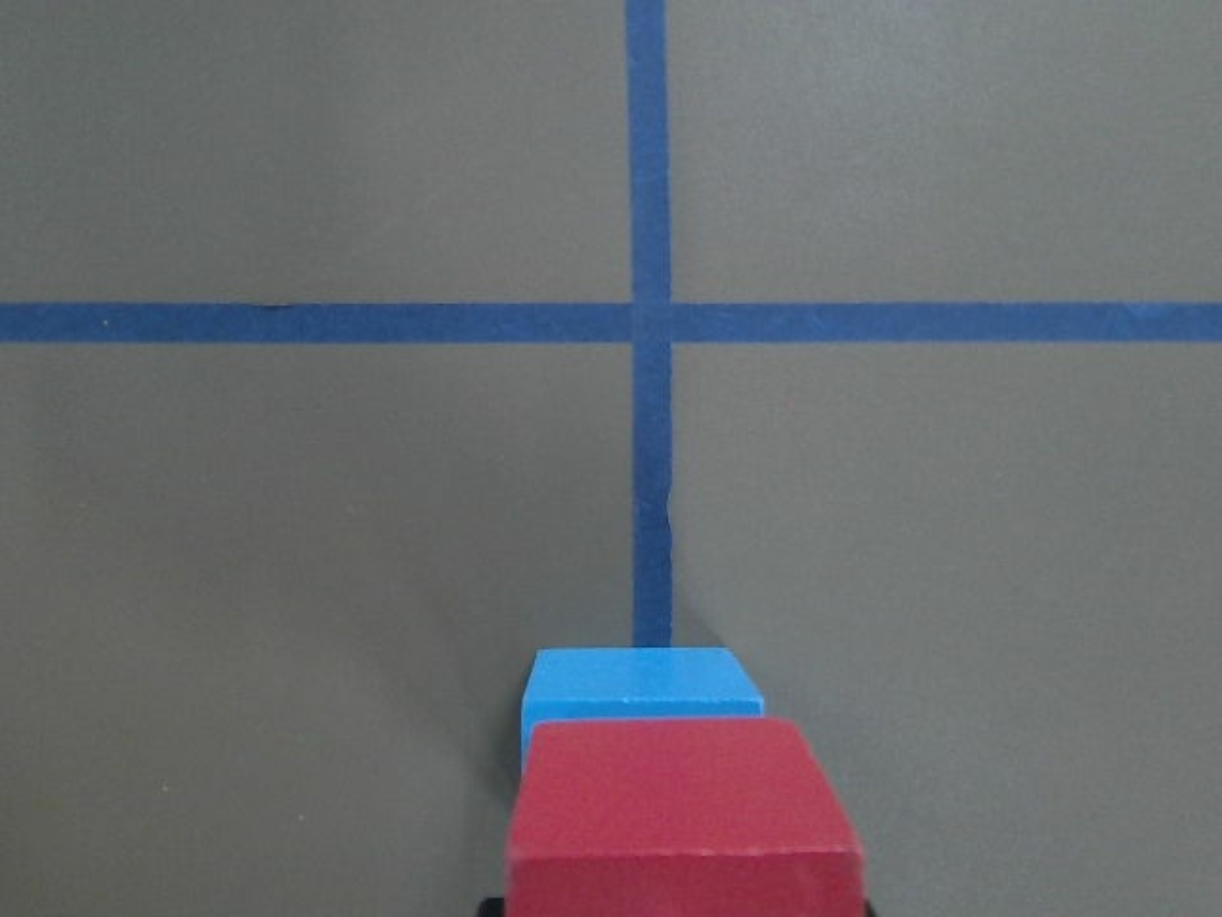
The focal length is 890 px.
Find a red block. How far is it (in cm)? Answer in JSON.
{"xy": [642, 816], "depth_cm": 13.2}
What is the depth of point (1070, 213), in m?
0.226
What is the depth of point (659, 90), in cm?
22.4
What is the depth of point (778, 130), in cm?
22.5
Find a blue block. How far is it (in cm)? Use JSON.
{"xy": [722, 692], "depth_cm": 18.1}
